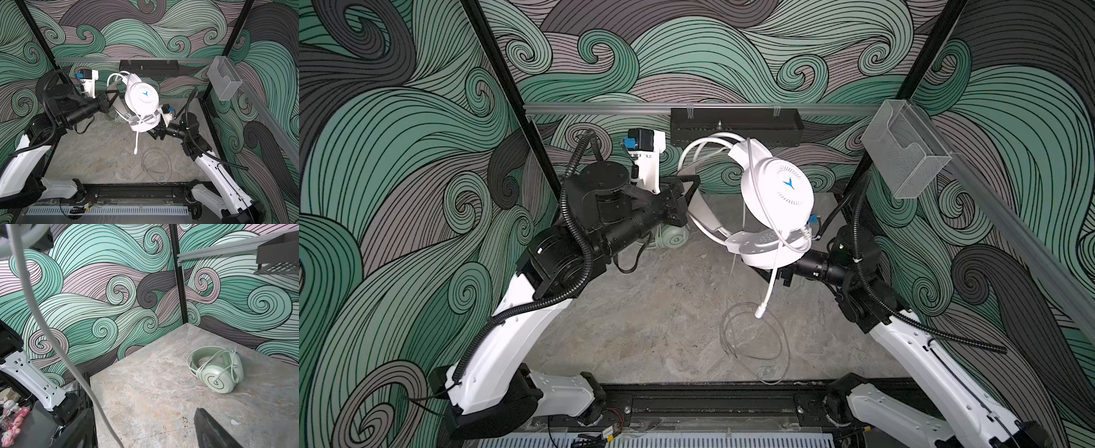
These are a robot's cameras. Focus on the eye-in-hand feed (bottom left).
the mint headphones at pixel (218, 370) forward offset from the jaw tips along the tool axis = 27.6cm
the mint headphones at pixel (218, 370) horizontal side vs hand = Right
